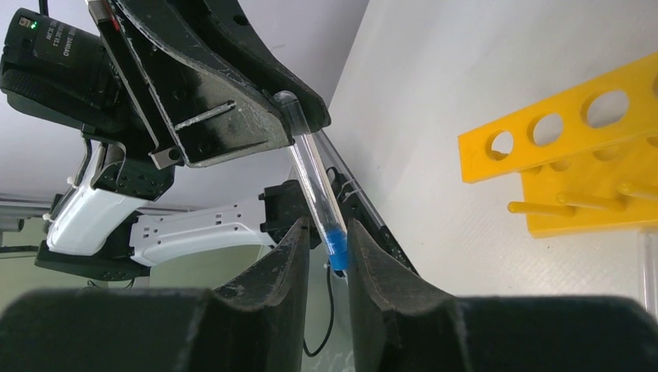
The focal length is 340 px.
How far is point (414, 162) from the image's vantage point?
444mm

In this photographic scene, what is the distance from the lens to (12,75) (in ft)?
0.698

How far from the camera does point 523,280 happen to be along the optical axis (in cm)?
29.8

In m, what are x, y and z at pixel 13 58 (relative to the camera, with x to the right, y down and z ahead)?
(-0.193, -0.078, 0.208)

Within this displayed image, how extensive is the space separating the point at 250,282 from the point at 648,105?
200mm

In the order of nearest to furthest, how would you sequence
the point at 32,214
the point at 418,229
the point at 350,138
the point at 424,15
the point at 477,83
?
the point at 477,83 → the point at 418,229 → the point at 424,15 → the point at 350,138 → the point at 32,214

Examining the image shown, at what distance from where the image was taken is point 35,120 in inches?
23.46

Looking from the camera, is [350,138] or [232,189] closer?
[350,138]

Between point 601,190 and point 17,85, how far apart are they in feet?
1.312

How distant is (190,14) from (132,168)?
6.34 inches

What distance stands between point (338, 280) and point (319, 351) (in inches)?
5.56

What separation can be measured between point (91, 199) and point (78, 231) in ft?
0.270

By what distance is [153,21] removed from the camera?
0.154 metres

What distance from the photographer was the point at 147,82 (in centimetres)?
18.0

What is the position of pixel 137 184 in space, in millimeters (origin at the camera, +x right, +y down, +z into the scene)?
(-172, -1, 308)

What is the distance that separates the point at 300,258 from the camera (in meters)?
0.100

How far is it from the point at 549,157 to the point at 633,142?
8.0 cm

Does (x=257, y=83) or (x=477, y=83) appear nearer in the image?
(x=257, y=83)

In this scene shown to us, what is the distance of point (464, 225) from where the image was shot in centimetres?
36.2

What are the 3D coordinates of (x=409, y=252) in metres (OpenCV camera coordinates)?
(0.102, 0.084, 0.434)

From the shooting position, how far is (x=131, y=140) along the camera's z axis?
27.1cm

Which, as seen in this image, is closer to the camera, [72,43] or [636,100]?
[636,100]

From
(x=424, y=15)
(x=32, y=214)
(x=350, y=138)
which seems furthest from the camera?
(x=32, y=214)
